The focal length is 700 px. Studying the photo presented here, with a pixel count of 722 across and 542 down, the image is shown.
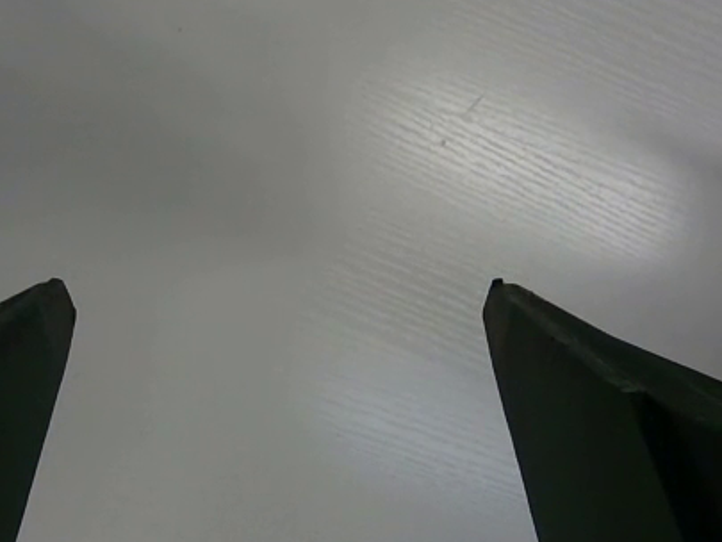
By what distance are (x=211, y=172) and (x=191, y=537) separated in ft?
0.583

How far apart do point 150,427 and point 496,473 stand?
0.539ft

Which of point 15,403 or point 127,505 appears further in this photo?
point 127,505

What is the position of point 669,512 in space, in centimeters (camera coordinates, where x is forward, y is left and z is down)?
(7.9, -3.2, 2.5)

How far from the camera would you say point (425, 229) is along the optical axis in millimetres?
306

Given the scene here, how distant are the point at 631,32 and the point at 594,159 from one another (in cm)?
5.4

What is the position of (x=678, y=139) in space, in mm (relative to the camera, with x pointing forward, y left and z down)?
(306, -136, -57)

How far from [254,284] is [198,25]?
0.112 m

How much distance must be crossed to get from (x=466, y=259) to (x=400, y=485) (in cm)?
11.5

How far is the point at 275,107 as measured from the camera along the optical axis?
28.4 centimetres

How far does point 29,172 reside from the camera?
281mm

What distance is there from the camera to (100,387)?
12.31 inches

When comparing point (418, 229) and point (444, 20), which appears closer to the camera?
point (444, 20)

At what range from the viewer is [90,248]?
0.293m

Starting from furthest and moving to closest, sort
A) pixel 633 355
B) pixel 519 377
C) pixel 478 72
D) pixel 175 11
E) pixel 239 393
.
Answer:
pixel 239 393 → pixel 478 72 → pixel 175 11 → pixel 519 377 → pixel 633 355

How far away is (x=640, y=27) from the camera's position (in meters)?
0.290

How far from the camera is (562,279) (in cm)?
32.0

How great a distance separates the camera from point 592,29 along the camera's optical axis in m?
0.288

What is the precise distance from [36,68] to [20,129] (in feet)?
0.086

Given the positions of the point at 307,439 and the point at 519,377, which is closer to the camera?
the point at 519,377

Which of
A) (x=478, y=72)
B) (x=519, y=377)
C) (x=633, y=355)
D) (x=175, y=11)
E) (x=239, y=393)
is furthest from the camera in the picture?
(x=239, y=393)

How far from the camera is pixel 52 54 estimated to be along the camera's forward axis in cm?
26.8

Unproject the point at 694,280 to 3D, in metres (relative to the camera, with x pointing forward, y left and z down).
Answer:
(0.327, -0.149, 0.004)
